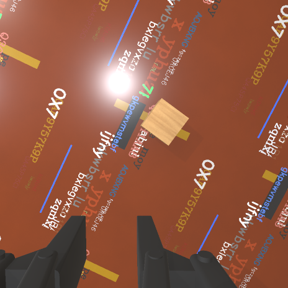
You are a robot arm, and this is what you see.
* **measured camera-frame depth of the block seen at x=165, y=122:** 228 millimetres
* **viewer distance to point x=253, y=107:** 260 millimetres
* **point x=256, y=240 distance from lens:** 270 millimetres
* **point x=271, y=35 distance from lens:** 256 millimetres
